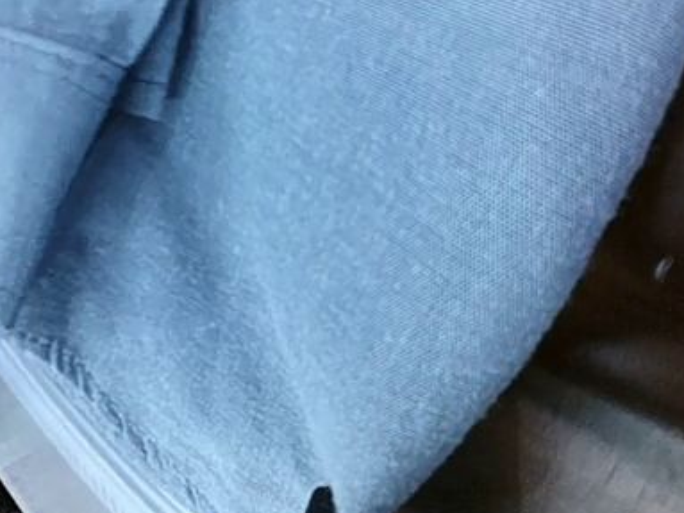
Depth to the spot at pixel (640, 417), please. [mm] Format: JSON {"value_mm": 96}
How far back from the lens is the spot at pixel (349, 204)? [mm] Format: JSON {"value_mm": 96}
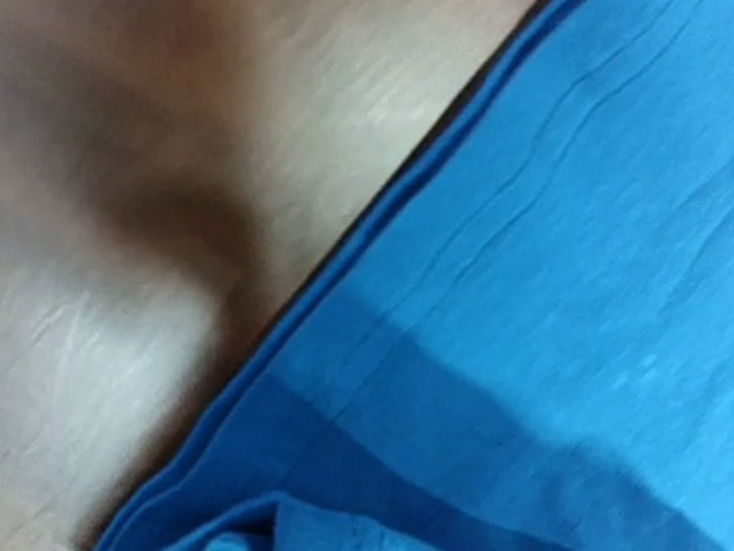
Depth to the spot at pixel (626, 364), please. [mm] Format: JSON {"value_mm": 144}
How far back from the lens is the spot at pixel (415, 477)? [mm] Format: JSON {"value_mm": 142}
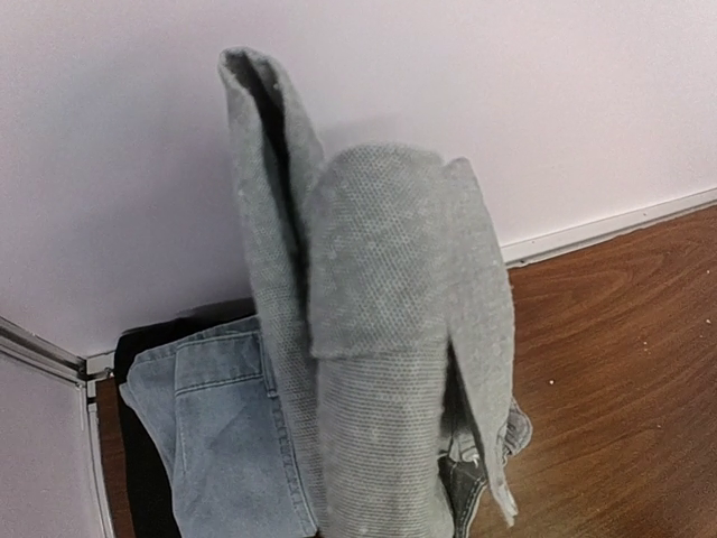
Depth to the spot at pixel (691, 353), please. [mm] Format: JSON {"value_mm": 350}
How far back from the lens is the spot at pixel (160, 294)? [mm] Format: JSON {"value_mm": 319}
